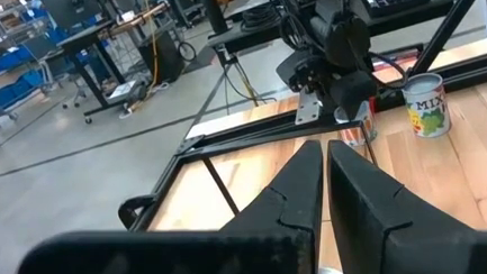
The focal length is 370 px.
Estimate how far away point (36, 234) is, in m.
2.594
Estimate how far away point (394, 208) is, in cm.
6.5
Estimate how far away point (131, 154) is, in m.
3.214
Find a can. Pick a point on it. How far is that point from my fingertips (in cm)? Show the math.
Where the fingertips would meet: at (325, 155), depth ≈ 11.0 cm
Can: at (424, 90), depth ≈ 58.5 cm
Forward = object depth - fingertip depth = 58.5 - 11.0 = 47.5 cm
Right of the fingertips ≈ 20.4 cm
Down from the fingertips ≈ -2.2 cm
Straight-line distance = √(forward² + right² + down²) = √(47.5² + 20.4² + (-2.2)²) = 51.7 cm
